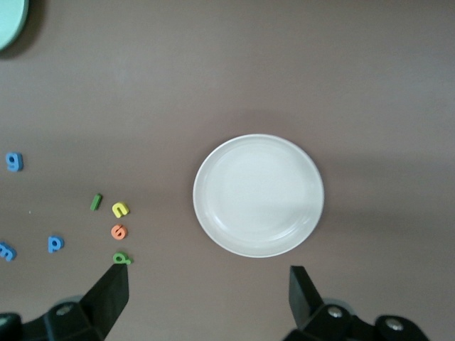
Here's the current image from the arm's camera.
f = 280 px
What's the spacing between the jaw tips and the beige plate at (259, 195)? 28.3 centimeters
